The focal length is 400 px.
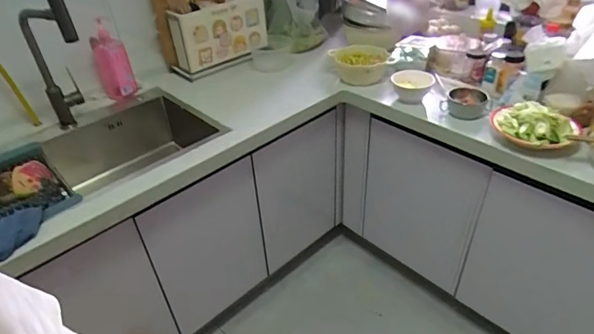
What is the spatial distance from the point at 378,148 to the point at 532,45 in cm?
57.3

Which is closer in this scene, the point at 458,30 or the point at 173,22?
the point at 173,22

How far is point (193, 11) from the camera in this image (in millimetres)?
1266

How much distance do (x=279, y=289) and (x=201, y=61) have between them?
3.151ft

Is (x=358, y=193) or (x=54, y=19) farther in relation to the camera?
(x=358, y=193)

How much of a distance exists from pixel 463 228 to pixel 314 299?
2.122ft

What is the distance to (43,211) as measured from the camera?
36.71 inches

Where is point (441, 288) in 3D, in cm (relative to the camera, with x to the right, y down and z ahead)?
(54.9, 46.3, 153.2)

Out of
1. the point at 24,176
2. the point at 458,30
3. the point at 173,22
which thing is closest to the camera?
the point at 24,176

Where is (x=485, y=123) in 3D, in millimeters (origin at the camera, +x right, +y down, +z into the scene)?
(553, -128, 1183)

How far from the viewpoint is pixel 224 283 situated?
1516 mm

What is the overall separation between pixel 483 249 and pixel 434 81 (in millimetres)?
600

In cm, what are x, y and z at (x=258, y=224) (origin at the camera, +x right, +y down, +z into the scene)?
(-13.9, 21.0, 146.5)

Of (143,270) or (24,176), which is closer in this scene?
(24,176)

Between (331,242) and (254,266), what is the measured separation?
0.426 meters

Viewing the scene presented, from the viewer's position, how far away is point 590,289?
1318 millimetres

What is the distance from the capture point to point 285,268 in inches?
68.23

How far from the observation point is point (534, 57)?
111.1cm

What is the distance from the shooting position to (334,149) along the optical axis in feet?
5.188

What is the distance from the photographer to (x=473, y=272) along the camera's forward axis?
1436 millimetres

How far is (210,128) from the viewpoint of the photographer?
121.1 cm

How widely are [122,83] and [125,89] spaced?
23 mm

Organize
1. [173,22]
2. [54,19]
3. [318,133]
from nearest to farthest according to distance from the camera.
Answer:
[54,19] → [173,22] → [318,133]
